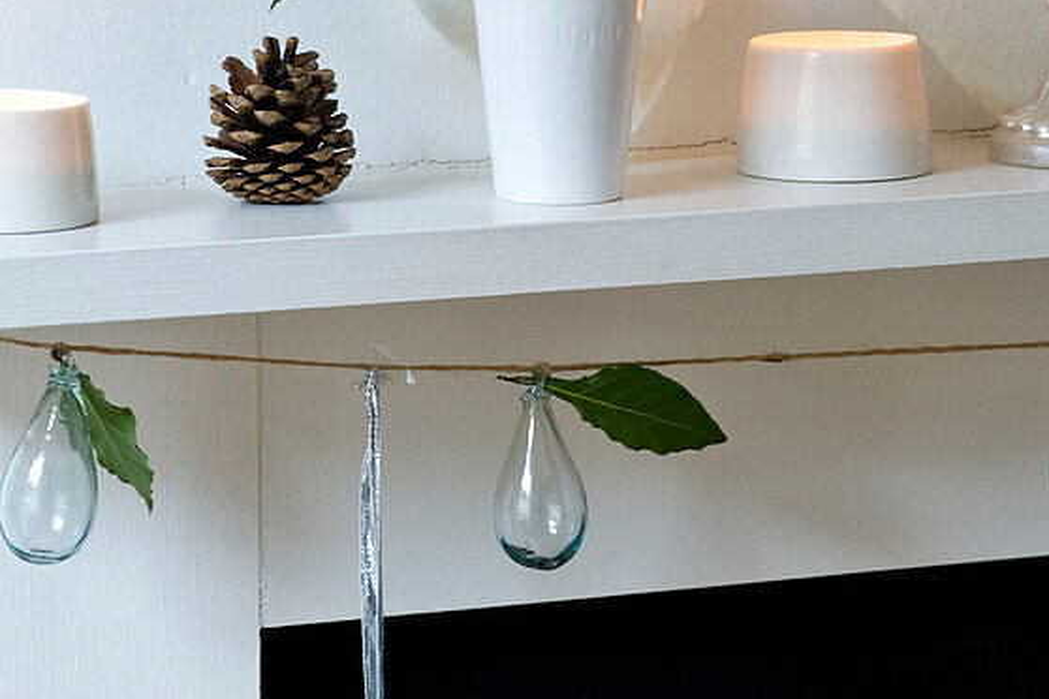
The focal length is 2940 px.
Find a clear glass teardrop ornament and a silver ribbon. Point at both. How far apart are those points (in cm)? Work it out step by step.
Clear glass teardrop ornament: pixel (540, 489), depth ≈ 122.1 cm
Silver ribbon: pixel (371, 596), depth ≈ 125.4 cm
Difference across the image ≈ 8.9 cm
Depth difference = 125.4 - 122.1 = 3.3 cm
Straight-line distance = √(difference across the image² + depth difference²) = √(8.9² + 3.3²) = 9.5 cm
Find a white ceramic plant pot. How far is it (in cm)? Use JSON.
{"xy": [559, 89], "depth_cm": 118.9}
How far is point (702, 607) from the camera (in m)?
1.37
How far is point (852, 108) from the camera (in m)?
1.23
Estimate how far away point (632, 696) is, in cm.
136.9
